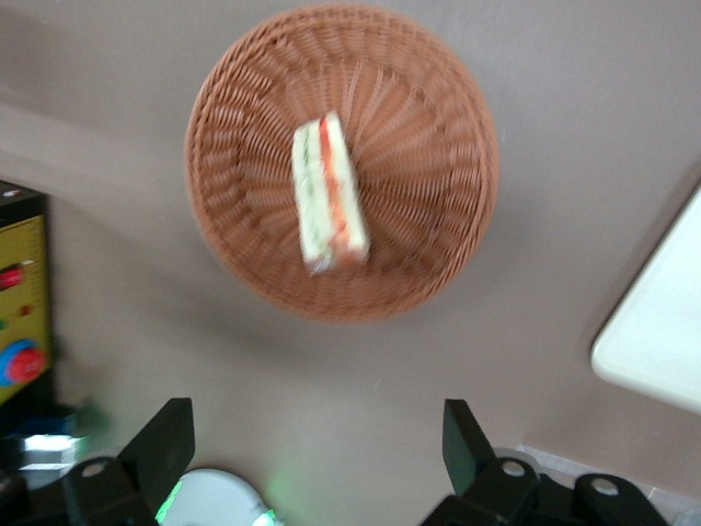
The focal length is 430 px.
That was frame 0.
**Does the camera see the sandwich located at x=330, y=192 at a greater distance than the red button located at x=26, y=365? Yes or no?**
No.

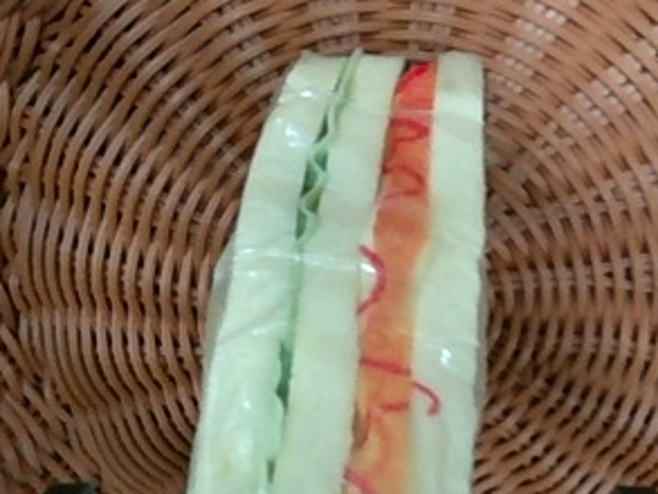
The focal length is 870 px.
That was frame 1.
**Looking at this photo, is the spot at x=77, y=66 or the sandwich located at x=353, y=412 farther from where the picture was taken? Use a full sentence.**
Seen from the camera, of the spot at x=77, y=66 and the sandwich located at x=353, y=412 the further one is the spot at x=77, y=66.

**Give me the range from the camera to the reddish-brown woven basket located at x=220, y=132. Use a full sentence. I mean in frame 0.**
Measured from the camera, the reddish-brown woven basket located at x=220, y=132 is 16.2in away.

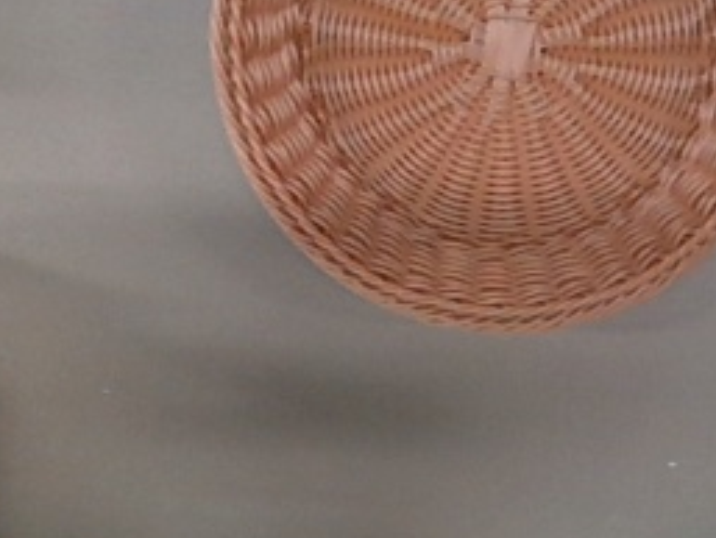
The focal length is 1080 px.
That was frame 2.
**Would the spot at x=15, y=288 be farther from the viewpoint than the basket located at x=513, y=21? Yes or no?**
Yes.

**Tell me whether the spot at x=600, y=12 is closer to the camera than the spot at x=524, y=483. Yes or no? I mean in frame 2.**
Yes.

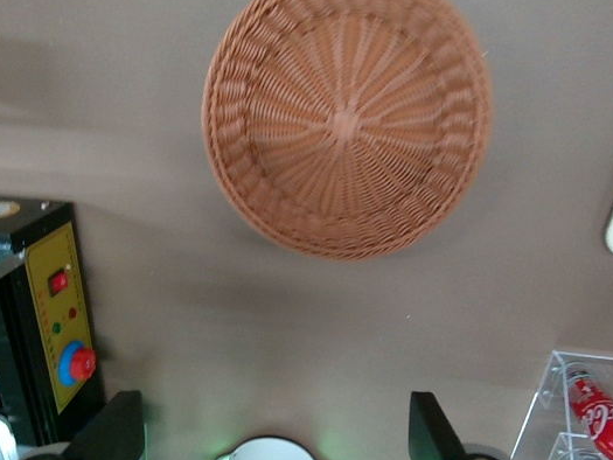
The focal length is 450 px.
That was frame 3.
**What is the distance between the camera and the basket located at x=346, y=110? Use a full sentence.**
The distance between the camera and the basket located at x=346, y=110 comes out to 19.7in.

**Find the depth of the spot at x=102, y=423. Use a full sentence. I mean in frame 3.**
The camera sees the spot at x=102, y=423 at a depth of 4.8in.

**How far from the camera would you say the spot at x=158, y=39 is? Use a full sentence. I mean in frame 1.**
The estimated depth of the spot at x=158, y=39 from the camera is 8.8in.

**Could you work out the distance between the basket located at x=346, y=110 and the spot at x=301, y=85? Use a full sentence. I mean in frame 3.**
Going straight from the basket located at x=346, y=110 to the spot at x=301, y=85 covers 2.2in.

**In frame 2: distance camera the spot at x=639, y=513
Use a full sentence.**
In camera coordinates, the spot at x=639, y=513 has a depth of 25.5in.

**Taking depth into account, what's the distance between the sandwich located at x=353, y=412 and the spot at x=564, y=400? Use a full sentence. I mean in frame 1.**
The 3D distance between the sandwich located at x=353, y=412 and the spot at x=564, y=400 comes to 3.9in.

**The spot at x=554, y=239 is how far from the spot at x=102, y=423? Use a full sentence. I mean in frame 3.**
The real-world distance between the spot at x=102, y=423 and the spot at x=554, y=239 is approximately 21.8in.

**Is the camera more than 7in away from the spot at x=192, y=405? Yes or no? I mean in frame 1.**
Yes.

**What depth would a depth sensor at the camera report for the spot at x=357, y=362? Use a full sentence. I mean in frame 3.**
The spot at x=357, y=362 is at a depth of 24.9in.

